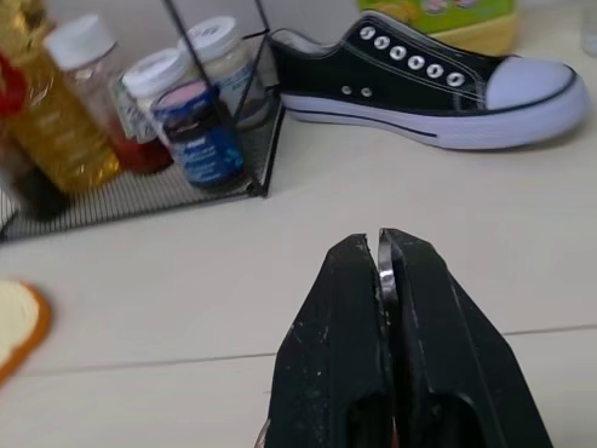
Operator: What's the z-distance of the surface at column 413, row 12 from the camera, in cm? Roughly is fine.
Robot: 41
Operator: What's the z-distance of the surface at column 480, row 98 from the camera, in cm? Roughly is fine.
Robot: 32
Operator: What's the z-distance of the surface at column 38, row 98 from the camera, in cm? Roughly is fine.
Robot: 43
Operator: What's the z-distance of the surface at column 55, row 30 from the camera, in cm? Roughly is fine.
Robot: 42
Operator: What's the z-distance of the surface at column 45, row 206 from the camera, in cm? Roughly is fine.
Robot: 46
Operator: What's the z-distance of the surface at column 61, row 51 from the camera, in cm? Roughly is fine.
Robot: 40
